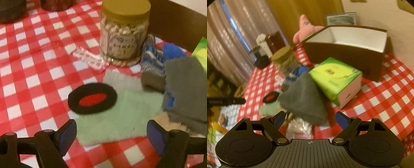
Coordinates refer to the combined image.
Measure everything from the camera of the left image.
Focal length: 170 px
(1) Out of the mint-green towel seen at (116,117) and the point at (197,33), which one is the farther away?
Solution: point at (197,33)
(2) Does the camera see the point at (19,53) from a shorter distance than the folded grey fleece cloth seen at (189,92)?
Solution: no
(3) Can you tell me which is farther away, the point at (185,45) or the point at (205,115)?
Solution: point at (185,45)
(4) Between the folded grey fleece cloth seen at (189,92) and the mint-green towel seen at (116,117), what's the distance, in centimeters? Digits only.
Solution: 13.2
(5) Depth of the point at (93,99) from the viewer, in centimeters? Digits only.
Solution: 31.7
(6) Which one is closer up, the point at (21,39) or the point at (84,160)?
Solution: point at (84,160)
